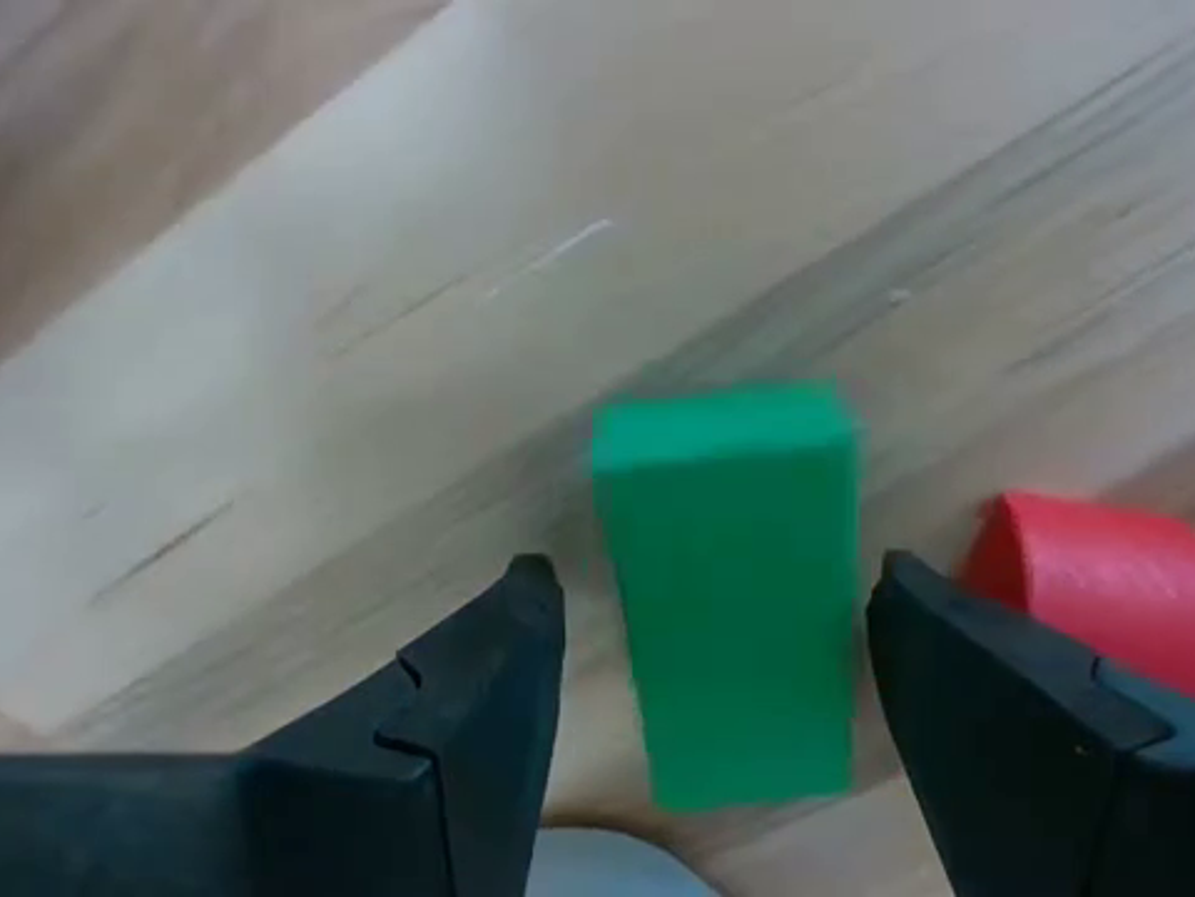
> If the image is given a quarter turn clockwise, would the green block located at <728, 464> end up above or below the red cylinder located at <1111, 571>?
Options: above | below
above
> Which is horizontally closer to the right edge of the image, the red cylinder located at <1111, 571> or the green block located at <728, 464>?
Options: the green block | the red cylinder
the red cylinder
